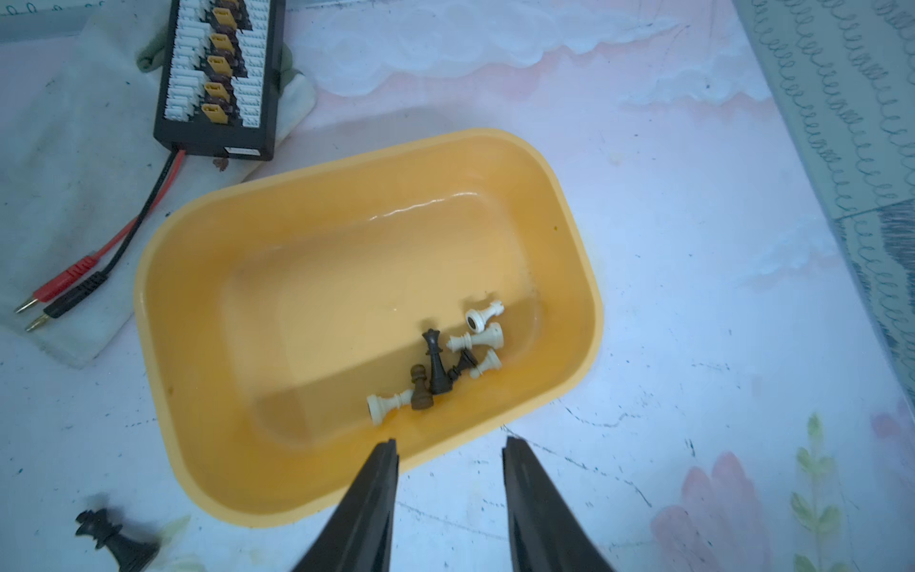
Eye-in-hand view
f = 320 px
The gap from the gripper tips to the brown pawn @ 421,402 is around 128 mm.
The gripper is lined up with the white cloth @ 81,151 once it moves 239 mm to the left and 63 mm up.
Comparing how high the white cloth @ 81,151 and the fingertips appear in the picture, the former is higher.
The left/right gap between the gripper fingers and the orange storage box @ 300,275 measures 108 mm to the left.
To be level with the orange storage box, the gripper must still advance 144 mm.
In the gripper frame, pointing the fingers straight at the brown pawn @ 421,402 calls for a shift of 21 mm to the left and 81 mm down.
